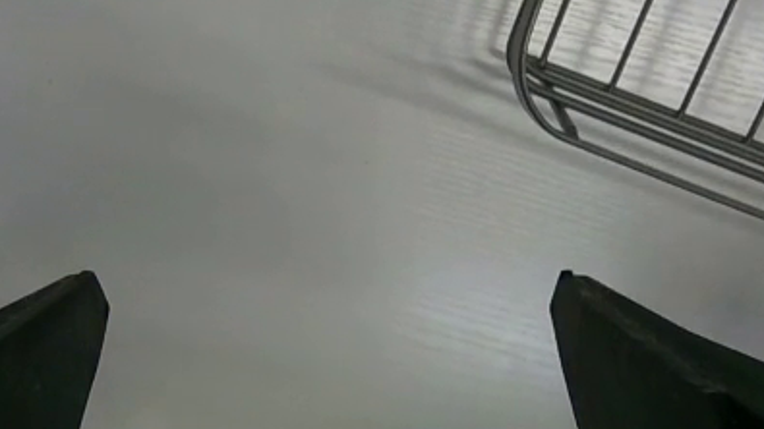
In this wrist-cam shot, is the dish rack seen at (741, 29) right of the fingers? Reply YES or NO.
YES

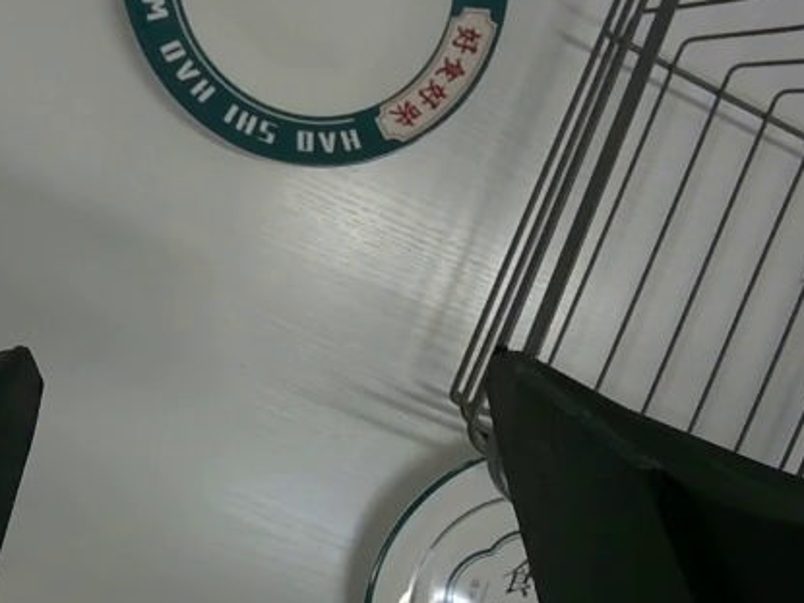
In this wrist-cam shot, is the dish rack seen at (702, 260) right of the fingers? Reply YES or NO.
YES

